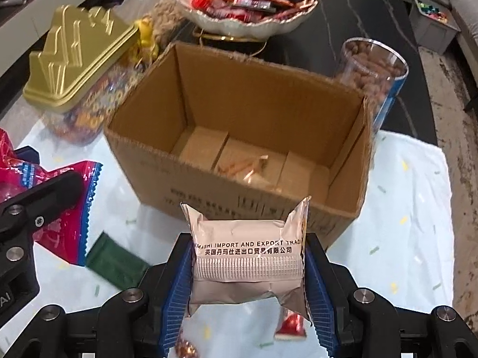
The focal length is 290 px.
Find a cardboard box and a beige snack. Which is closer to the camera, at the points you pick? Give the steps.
Cardboard box: pixel (205, 109), depth ≈ 39.0 cm
Beige snack: pixel (244, 260), depth ≈ 10.0 cm
Compare the depths: 10.0 < 39.0
Closer to the camera: beige snack
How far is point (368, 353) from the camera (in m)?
0.054
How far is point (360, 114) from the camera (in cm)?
29.3
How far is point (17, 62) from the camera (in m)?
0.953
